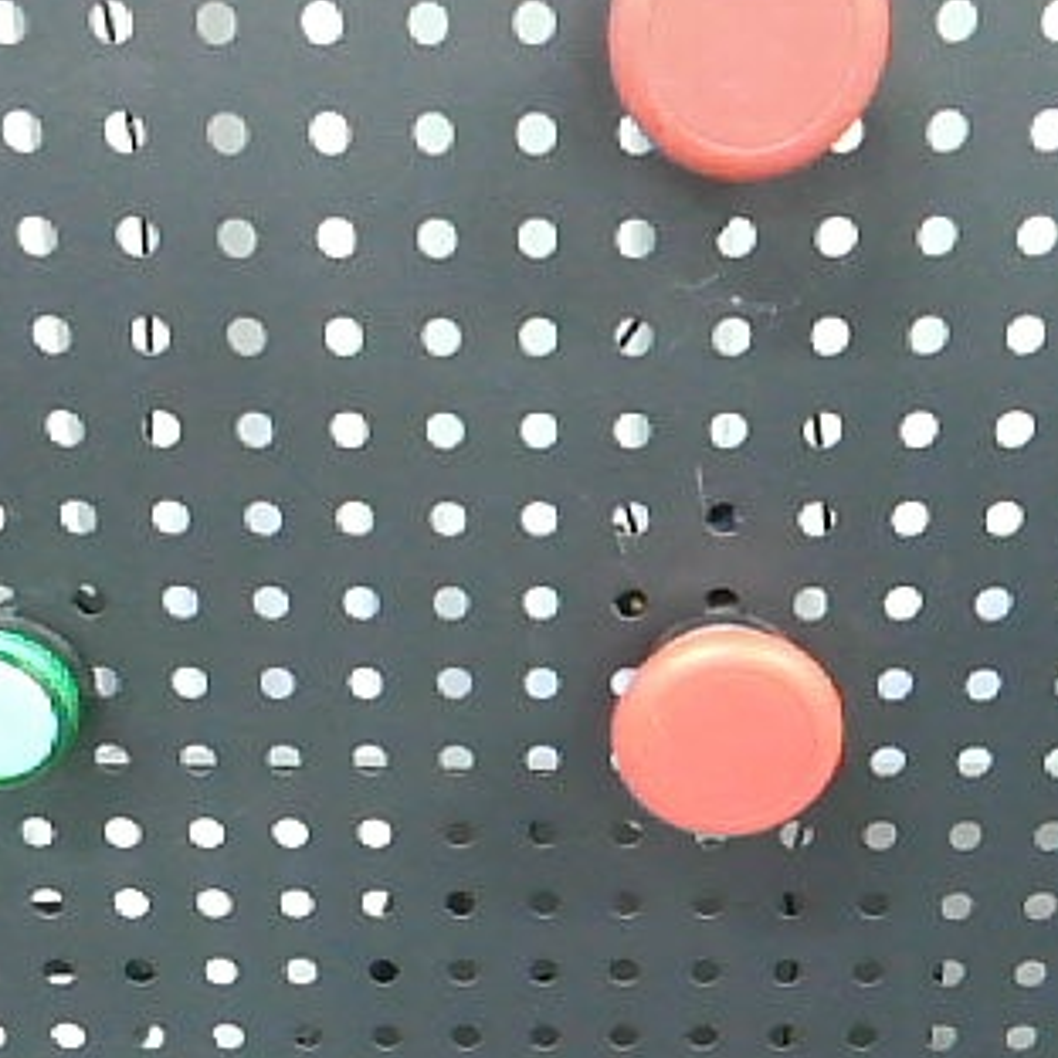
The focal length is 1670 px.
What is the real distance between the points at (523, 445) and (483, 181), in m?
0.043
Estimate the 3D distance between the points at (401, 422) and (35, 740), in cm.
8.5
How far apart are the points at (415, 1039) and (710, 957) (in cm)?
6.2
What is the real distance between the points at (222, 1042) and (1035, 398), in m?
0.198
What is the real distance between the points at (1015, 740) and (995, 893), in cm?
3.3
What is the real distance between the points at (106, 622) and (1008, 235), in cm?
16.5
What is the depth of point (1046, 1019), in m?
0.331
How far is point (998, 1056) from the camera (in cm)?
33.7
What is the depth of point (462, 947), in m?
0.324
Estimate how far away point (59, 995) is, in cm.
33.0
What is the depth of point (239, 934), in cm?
32.3
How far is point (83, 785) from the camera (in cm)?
30.8
